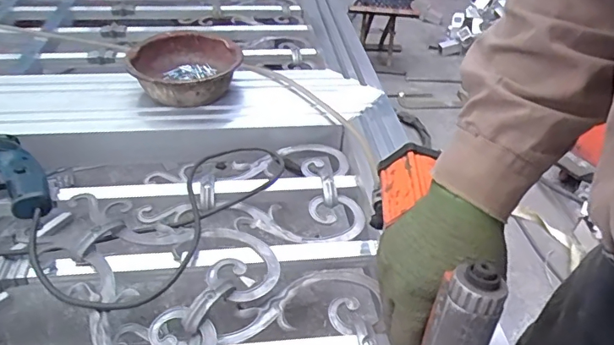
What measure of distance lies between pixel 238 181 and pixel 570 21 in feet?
1.63

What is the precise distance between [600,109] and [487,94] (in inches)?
3.12

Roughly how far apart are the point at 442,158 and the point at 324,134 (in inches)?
17.64

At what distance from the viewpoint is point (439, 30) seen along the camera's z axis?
8.345 ft

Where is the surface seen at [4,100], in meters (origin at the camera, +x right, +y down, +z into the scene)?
(-0.546, -0.131, 0.865)

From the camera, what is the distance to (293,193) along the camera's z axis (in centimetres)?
71.7

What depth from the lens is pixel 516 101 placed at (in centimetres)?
35.2

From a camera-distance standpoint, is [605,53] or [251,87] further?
[251,87]

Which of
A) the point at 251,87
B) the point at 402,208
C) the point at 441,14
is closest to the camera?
the point at 402,208

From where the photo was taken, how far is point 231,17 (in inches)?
47.54

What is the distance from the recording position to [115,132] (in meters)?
0.78

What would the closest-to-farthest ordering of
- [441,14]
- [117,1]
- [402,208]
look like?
[402,208] → [117,1] → [441,14]

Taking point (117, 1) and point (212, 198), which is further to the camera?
point (117, 1)

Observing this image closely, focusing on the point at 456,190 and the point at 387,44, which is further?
the point at 387,44

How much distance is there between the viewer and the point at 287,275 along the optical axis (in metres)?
0.60

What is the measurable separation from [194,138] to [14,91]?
15.32 inches

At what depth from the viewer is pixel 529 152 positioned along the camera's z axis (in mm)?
353

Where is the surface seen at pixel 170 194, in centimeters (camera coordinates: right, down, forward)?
(-19.9, 3.3, 69.9)

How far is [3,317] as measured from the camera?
119.1 centimetres

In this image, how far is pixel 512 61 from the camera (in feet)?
1.21

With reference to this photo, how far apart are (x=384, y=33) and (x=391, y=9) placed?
0.19 metres

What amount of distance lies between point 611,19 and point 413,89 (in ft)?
5.86

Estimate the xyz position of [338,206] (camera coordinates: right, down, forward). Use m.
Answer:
(0.047, 0.051, 0.713)
